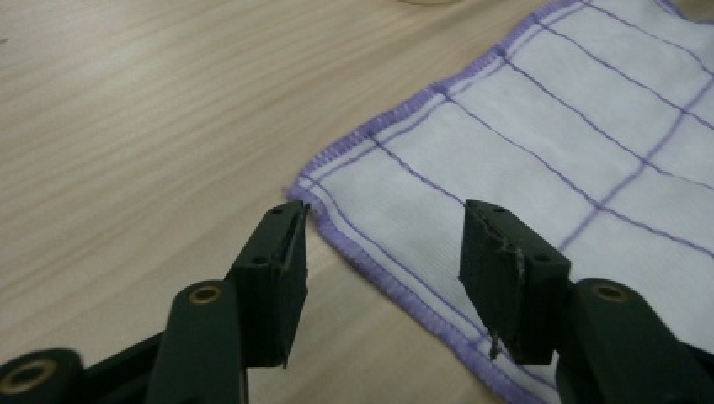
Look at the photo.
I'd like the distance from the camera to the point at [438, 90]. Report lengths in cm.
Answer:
17.7 centimeters
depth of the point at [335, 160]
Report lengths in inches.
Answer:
6.1 inches
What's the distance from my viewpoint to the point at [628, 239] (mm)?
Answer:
148 millimeters
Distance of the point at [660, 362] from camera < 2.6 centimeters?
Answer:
no
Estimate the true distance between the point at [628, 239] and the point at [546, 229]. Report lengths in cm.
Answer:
3.5 centimeters
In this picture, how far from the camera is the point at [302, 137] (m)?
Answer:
0.160 meters
